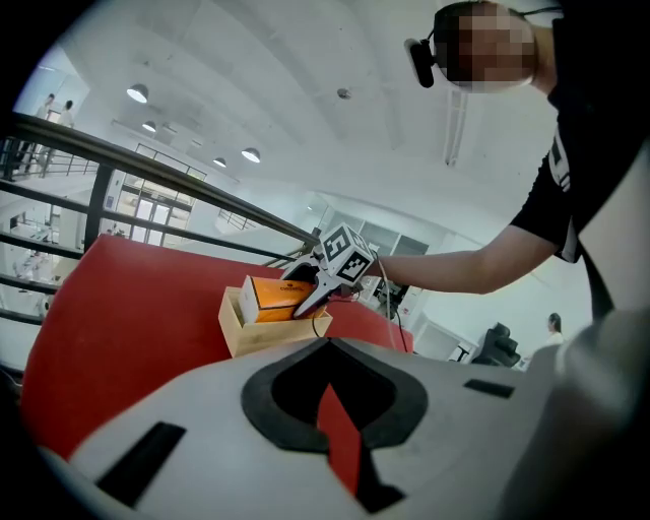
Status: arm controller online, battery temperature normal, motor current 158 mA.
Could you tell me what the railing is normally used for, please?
It is used to keep people from falling over an edge.
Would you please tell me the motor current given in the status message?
158 mA
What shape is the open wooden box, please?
Rectangular
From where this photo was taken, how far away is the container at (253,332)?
0.23 metres
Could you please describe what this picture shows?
A person in a dark short-sleeved top holds a gripper with black-and-white markers over an open wooden box with an orange and white item in it, on a red surface beside a railing in a bright indoor space.
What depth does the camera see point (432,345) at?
1.74 metres
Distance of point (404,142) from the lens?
2.60 metres
